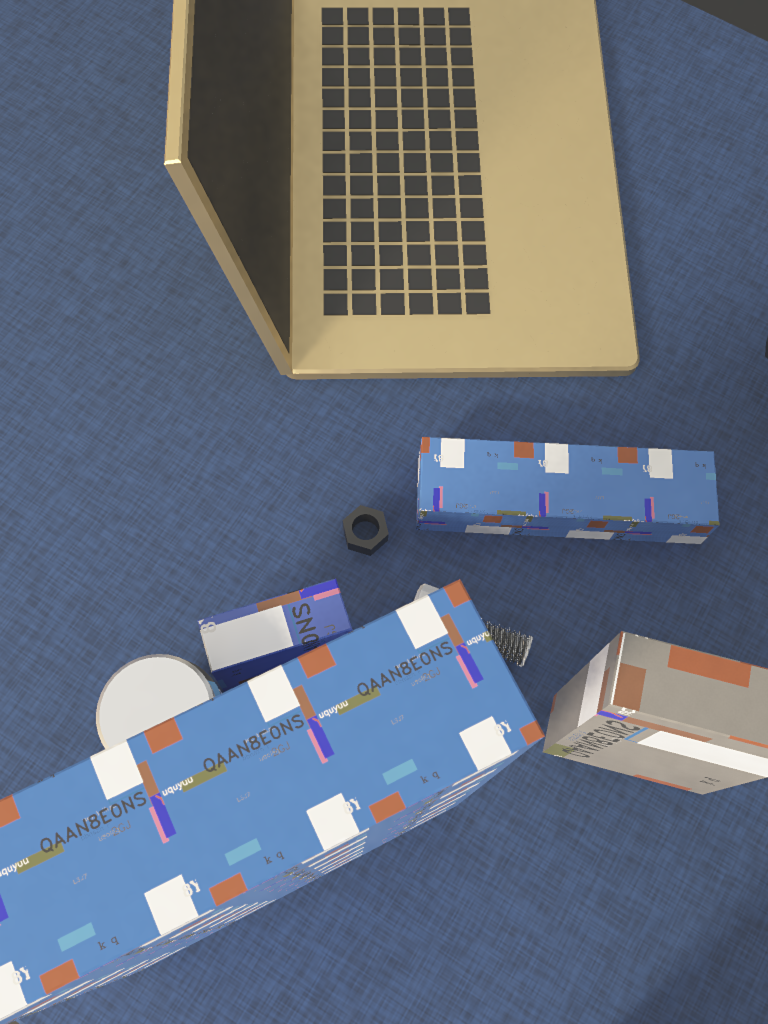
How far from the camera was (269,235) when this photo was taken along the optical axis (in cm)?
63.6

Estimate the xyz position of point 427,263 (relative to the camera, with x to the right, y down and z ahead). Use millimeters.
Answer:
(29, -168, 701)

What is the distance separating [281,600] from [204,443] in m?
0.16

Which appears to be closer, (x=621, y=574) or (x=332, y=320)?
(x=621, y=574)

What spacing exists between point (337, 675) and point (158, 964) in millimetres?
326

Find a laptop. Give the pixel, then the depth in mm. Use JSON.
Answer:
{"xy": [407, 183], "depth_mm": 723}

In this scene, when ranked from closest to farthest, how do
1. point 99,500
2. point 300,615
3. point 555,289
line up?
point 300,615 → point 99,500 → point 555,289

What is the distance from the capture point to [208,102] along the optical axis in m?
0.53

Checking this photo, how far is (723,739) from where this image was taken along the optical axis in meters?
0.45

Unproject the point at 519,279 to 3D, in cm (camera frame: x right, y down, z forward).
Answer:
(9.2, -15.7, 70.0)

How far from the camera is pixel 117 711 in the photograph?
49.1cm

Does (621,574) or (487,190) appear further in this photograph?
(487,190)

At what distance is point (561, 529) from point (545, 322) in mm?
147

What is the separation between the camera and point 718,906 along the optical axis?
57.8 centimetres

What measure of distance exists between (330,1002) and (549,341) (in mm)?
421

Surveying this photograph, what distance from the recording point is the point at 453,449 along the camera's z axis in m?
0.63

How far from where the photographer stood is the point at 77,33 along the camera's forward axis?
77.6 cm

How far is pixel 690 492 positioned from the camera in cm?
62.3
